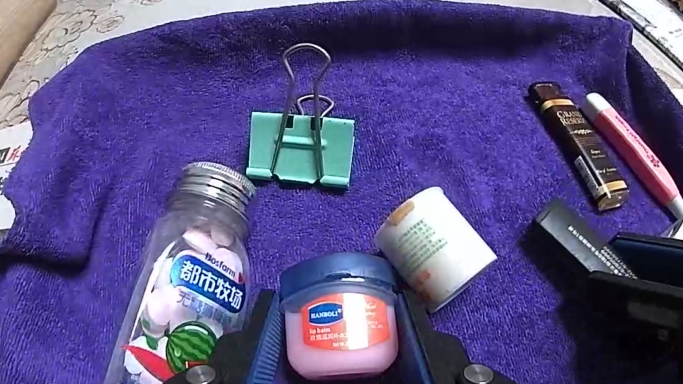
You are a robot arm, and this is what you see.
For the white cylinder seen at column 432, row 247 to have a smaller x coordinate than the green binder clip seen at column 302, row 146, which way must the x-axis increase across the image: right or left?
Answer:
left
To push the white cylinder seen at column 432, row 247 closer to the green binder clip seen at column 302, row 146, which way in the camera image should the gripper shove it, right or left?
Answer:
left
